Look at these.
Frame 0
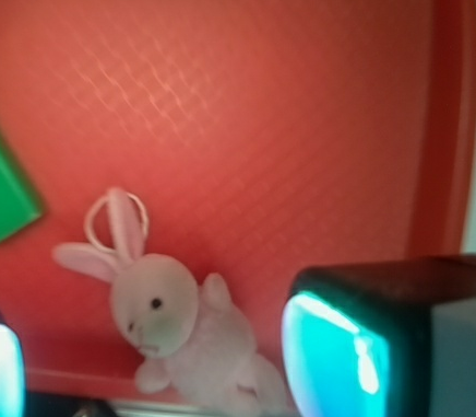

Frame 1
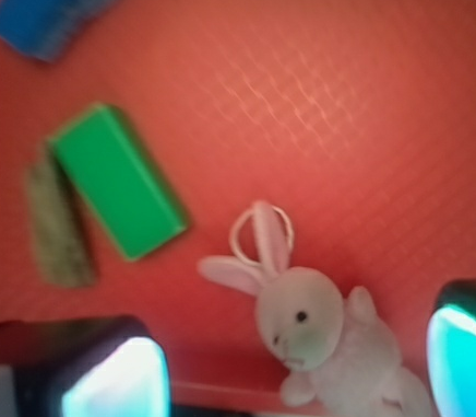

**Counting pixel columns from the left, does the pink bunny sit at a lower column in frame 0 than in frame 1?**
Yes.

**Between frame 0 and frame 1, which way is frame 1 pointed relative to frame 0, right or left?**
Left.

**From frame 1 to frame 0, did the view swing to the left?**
No.

